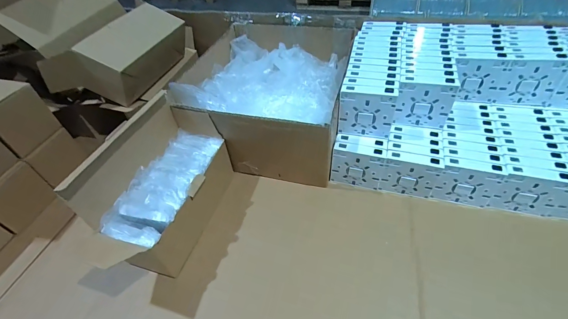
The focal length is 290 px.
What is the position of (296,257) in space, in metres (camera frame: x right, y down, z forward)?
(0.020, 0.152, 0.444)

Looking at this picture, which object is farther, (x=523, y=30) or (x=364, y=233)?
(x=523, y=30)

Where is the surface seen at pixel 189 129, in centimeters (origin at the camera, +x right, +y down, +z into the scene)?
(-17.0, -5.4, 51.9)

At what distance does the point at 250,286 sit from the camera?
418 mm

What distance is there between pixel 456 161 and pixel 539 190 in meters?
0.125

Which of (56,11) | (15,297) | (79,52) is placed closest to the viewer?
(15,297)

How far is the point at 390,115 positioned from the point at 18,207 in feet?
2.164

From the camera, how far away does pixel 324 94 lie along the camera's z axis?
58.0cm

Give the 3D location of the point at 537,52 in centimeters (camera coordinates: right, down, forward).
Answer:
(42.3, -17.9, 48.0)

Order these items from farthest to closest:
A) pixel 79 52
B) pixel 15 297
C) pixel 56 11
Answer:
pixel 56 11
pixel 79 52
pixel 15 297

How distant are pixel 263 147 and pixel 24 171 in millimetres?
425

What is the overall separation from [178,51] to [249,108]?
10.44 inches

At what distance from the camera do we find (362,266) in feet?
1.436

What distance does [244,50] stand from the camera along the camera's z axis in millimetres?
683

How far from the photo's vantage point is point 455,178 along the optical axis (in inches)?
18.13

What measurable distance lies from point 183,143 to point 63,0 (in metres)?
0.441

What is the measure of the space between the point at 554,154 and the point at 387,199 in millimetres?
256

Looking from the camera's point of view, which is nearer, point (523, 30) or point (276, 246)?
point (276, 246)

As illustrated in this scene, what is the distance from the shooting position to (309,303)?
0.415 m

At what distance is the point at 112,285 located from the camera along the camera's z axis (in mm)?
442

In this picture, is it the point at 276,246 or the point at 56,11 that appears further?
the point at 56,11

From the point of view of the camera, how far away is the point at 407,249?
44.8cm

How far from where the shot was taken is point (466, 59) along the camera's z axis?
492 millimetres
